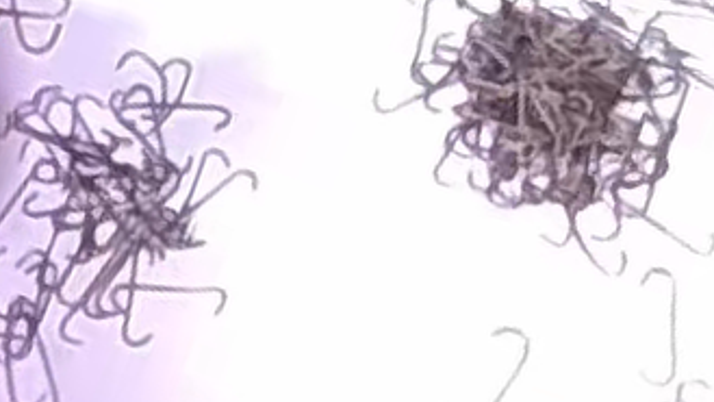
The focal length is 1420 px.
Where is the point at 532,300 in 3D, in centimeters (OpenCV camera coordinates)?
(6.3, 3.6, 50.7)

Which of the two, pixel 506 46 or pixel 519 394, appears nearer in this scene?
pixel 519 394

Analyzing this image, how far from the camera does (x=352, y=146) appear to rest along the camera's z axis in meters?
0.54

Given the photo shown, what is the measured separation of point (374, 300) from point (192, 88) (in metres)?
0.11

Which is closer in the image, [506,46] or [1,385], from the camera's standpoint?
[1,385]

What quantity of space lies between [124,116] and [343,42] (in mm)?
90

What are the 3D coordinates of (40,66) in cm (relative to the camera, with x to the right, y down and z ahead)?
(-12.2, -5.2, 55.0)

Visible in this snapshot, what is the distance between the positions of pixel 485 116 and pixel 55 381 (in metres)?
0.18

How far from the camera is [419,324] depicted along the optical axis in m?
0.50

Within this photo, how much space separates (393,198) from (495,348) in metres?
0.07

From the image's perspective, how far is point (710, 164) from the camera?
52.9cm

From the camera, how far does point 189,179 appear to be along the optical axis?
1.734ft

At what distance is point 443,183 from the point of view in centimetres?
52.8

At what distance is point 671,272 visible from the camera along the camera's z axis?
20.11 inches

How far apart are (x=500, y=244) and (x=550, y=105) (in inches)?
2.19

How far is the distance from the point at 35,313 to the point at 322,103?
133 millimetres

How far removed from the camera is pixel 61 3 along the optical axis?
1.859 ft

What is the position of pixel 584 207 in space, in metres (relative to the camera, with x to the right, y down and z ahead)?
(0.084, 0.002, 0.523)

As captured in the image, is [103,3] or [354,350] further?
[103,3]

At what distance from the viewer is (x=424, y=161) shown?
0.53 metres

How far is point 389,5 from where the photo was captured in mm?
564
